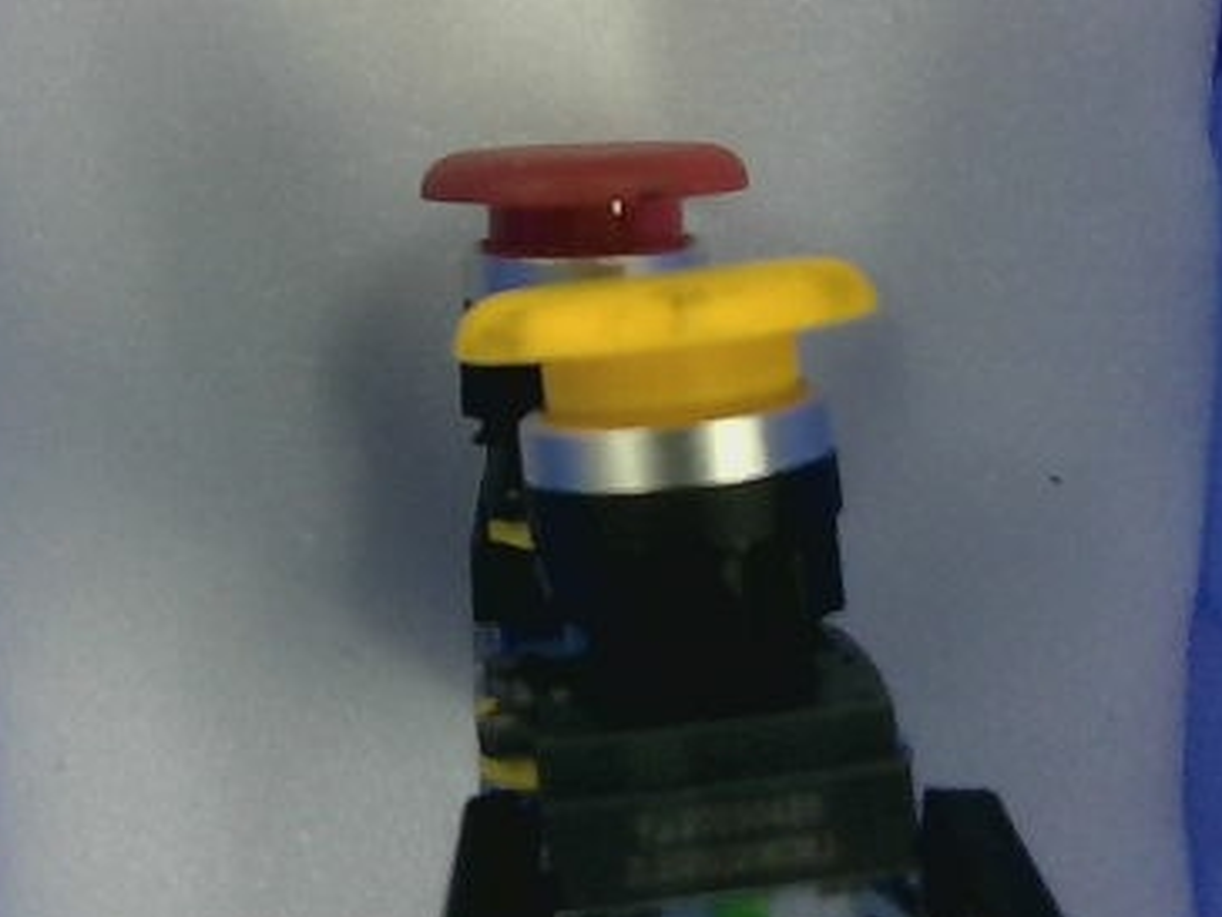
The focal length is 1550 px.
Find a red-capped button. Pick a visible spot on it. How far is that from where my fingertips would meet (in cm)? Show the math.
Where the fingertips would meet: pixel (733, 892), depth ≈ 16.0 cm
Red-capped button: pixel (558, 199), depth ≈ 17.7 cm
Forward = object depth - fingertip depth = 17.7 - 16.0 = 1.7 cm
Right of the fingertips ≈ -1.9 cm
Down from the fingertips ≈ -7.2 cm
Straight-line distance = √(forward² + right² + down²) = √(1.7² + (-1.9)² + (-7.2)²) = 7.6 cm
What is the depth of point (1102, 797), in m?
0.226
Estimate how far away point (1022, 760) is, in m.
0.225
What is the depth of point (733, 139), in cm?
21.3
